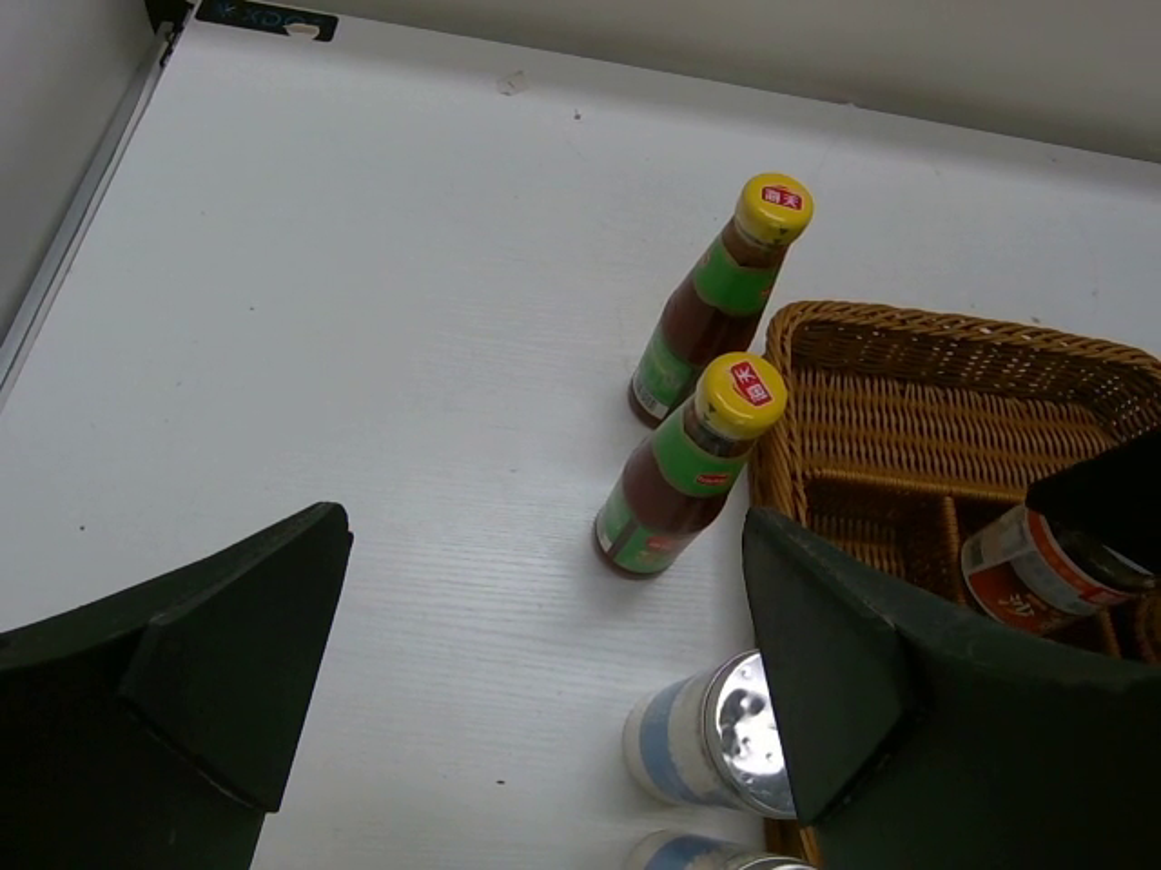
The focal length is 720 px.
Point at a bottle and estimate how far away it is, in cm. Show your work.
Pixel: (712, 316)
Endpoints: (686, 279), (757, 326)
Size in the image = sqrt((757 - 686)**2 + (326 - 279)**2) = 85 px
Physical size ~ 4.4 cm
Depth = focal length * physical size / size in the image = 720 * 4.4 / 85 = 37.3 cm
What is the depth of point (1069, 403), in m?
0.516
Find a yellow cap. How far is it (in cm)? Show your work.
Pixel: (775, 207)
Endpoints: (758, 241), (790, 178)
Size in the image = sqrt((790 - 758)**2 + (241 - 178)**2) = 71 px
Physical size ~ 3.2 cm
Depth = focal length * physical size / size in the image = 720 * 3.2 / 71 = 32.5 cm
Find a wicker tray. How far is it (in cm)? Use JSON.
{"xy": [920, 426], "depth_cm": 49.4}
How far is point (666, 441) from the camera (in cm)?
31.1
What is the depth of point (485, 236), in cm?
52.0
